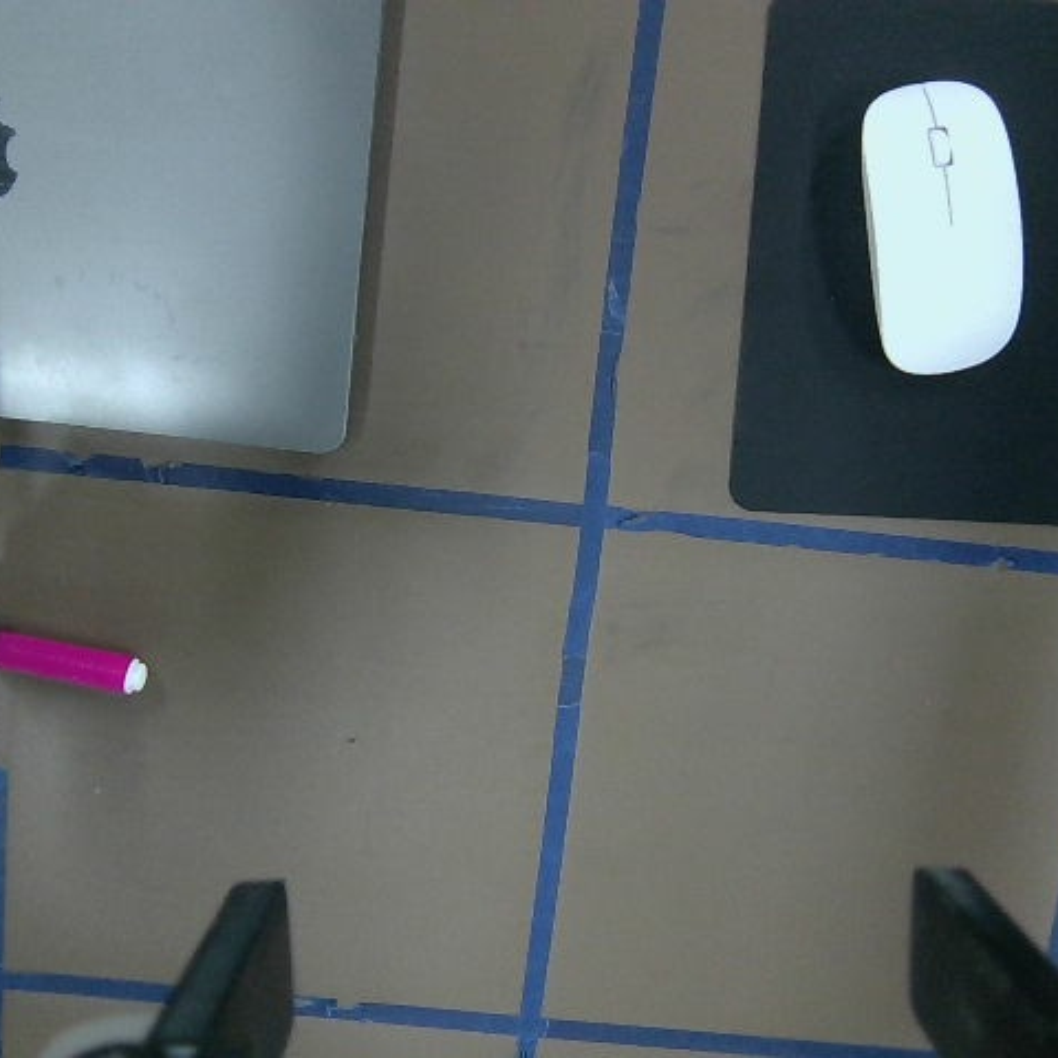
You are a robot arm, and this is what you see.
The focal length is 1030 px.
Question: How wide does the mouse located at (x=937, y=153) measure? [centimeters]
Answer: roughly 6.0 cm

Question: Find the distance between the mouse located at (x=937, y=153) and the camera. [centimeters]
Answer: roughly 39.4 cm

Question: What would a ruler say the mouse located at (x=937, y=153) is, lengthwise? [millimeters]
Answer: roughly 113 mm

